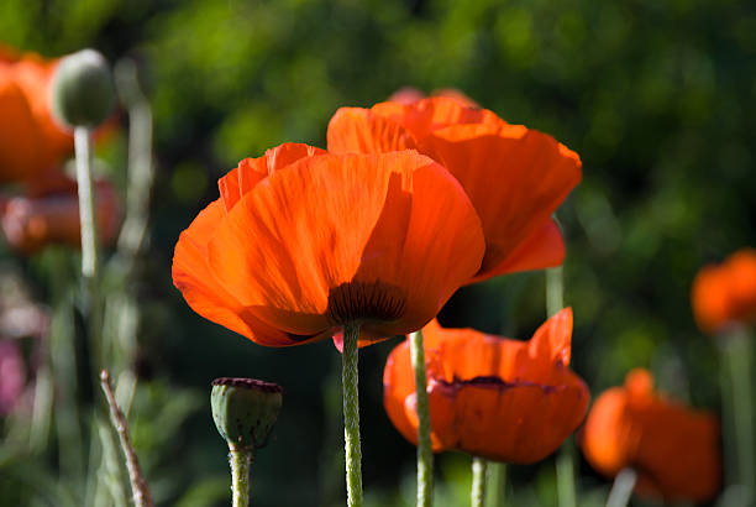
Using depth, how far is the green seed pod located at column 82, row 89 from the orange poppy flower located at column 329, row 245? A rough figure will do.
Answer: Roughly 23 centimeters
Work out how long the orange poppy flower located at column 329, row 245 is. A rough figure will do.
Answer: Roughly 9 centimeters
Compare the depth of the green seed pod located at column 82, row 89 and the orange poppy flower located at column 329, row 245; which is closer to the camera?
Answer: The orange poppy flower
